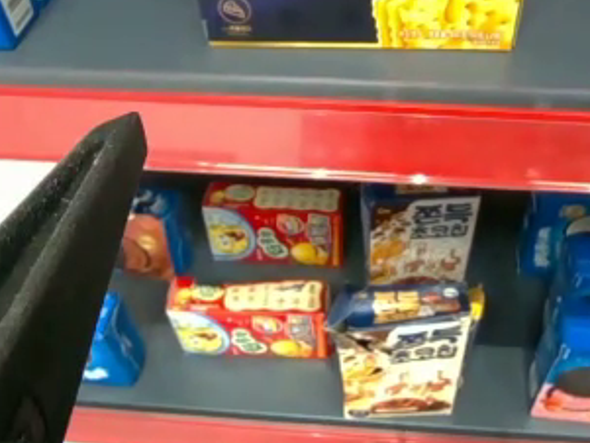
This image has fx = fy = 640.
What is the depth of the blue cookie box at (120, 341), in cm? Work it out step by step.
Real span ≈ 7.4 cm
Opposite edges: (109, 386), (128, 312)
Apparent span = √((128 - 109)² + (386 - 312)²) = 76 px
Distance from the camera = focal length · real span / apparent span = 640 · 7.4 / 76 = 62.3 cm
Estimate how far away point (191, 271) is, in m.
0.68
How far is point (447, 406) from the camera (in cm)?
59.2
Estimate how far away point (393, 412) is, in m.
0.59
